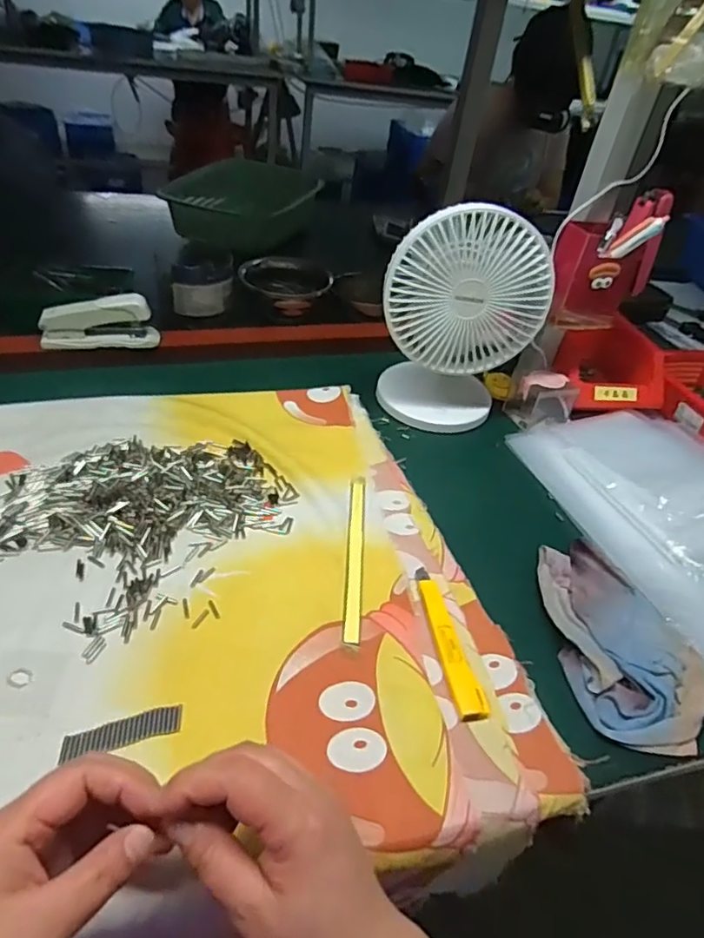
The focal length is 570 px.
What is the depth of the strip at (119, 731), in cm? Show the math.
Edge pixels: (59, 752), (182, 716)
True size across the view ≈ 7.9 cm
Apparent size = sqrt((182 - 59)^2 + (752 - 716)^2) = 128 px
Depth = focal length * true size / apparent size = 570 * 7.9 / 128 = 35.2 cm
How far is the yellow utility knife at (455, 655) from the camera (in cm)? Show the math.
Edge pixels: (420, 569), (477, 720)
True size across the view ≈ 12.1 cm
Apparent size = sqrt((477 - 420)^2 + (720 - 569)^2) = 161 px
Depth = focal length * true size / apparent size = 570 * 12.1 / 161 = 42.8 cm
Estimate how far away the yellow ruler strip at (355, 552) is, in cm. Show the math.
Edge pixels: (359, 478), (350, 647)
True size across the view ≈ 14.4 cm
Apparent size = sqrt((359 - 350)^2 + (647 - 478)^2) = 169 px
Depth = focal length * true size / apparent size = 570 * 14.4 / 169 = 48.6 cm
